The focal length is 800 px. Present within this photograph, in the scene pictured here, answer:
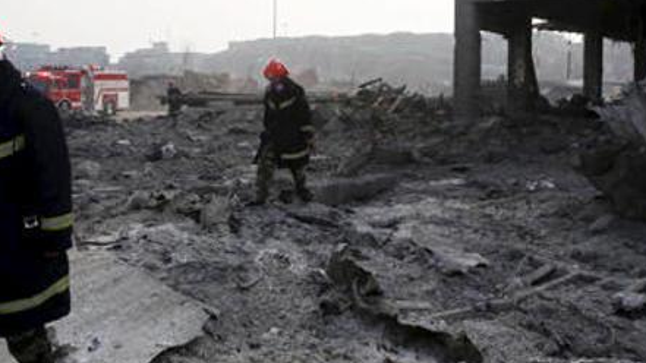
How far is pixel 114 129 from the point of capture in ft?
53.7

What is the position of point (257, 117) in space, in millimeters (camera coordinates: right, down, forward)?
(-1372, -1311, 16680)

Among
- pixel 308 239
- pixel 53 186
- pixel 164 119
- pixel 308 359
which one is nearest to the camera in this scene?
pixel 53 186

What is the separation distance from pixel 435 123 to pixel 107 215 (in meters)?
8.39

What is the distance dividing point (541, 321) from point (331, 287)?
136 cm

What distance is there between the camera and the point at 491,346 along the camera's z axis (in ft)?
14.3

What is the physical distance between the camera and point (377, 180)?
9.60 m

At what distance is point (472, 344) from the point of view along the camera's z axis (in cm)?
425

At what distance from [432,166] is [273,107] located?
3770 mm

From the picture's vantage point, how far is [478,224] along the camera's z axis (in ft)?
25.0

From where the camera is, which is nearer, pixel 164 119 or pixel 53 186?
pixel 53 186

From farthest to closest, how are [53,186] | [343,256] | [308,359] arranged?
[343,256], [308,359], [53,186]

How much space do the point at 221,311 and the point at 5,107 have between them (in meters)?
2.06

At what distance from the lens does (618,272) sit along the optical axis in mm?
6077

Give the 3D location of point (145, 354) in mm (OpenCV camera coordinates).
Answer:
(-836, 819, 3737)

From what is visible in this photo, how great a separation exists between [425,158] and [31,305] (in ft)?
29.1

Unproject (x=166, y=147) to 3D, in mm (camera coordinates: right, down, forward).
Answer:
(-2541, -551, 12975)

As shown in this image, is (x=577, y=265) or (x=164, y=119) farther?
(x=164, y=119)

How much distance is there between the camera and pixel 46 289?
3.08m

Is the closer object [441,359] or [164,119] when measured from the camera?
[441,359]

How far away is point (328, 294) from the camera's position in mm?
5187

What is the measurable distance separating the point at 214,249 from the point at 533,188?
4620 mm

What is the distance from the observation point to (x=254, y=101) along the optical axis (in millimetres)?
19106
